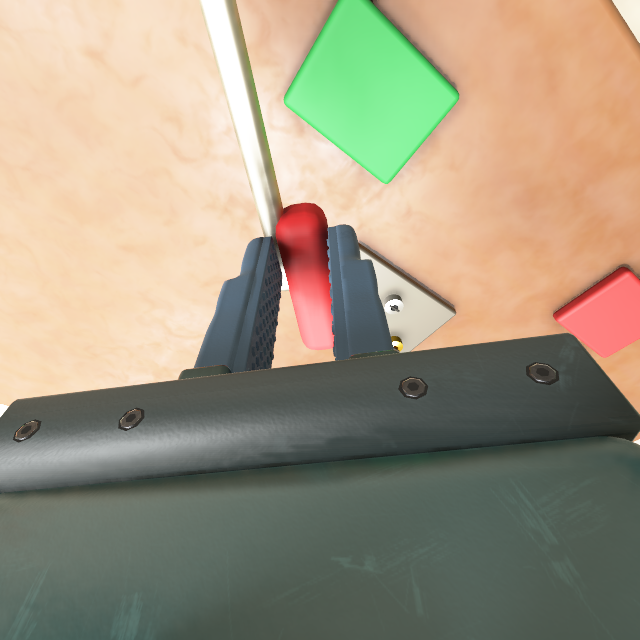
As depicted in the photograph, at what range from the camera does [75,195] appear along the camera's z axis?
0.392 meters

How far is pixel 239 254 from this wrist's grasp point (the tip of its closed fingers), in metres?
0.308

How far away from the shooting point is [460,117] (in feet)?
1.134

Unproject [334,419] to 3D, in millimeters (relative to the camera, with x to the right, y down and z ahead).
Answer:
(2, 16, 58)

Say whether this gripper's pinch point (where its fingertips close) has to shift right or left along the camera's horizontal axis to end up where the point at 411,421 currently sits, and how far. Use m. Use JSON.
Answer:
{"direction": "right", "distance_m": 0.021}

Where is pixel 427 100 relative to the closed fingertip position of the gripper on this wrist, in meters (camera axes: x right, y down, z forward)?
(0.103, -0.168, 0.171)

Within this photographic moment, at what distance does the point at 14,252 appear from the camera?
436mm

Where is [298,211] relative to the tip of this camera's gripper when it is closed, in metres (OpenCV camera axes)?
(-0.002, -0.015, -0.008)

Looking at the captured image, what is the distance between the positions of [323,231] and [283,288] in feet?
0.113

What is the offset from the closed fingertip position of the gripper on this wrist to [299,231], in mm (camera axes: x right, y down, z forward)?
(-1, -6, -10)

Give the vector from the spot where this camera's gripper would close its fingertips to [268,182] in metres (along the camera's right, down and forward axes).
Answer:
(-0.013, -0.023, -0.016)

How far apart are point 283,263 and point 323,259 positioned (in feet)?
0.057

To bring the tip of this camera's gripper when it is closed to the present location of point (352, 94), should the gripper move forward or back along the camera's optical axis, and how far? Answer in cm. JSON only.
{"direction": "forward", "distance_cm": 16.8}

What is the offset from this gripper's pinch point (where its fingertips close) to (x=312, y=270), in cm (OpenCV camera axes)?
(0.3, 0.7, 0.1)

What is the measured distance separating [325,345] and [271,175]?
0.083m

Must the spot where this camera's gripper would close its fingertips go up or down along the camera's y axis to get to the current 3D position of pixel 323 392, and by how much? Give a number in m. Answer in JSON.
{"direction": "down", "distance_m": 0.041}

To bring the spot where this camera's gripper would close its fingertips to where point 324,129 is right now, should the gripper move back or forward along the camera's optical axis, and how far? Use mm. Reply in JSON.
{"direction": "forward", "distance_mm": 186}

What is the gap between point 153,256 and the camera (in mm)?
440

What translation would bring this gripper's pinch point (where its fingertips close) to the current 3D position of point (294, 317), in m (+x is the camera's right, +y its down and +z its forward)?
(-0.029, 0.025, 0.354)

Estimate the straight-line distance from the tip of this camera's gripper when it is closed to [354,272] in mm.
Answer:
43
